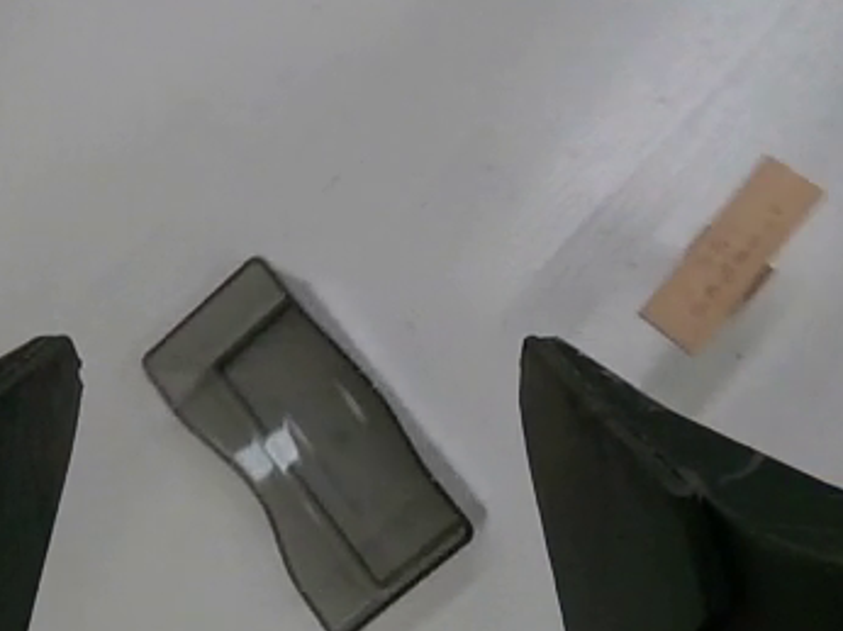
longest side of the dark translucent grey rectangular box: 169 millimeters
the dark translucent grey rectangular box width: 78 millimeters
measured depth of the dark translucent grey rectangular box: 488 millimeters
